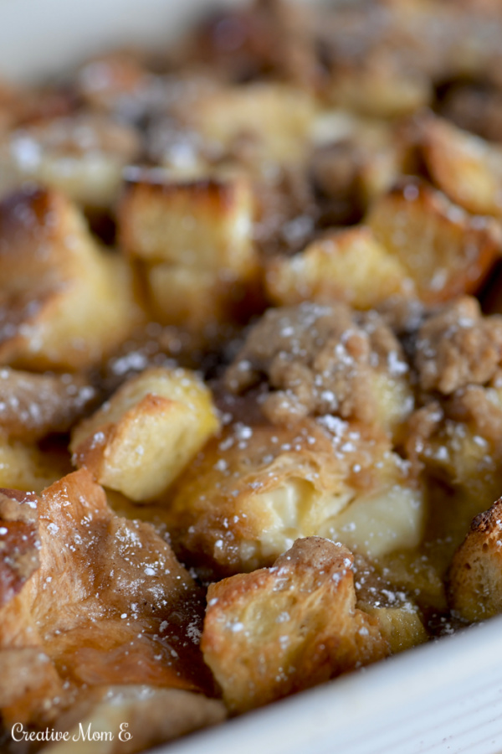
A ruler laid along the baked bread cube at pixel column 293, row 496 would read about 1.6 inches.
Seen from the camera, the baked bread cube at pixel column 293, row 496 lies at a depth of 7.1 inches.
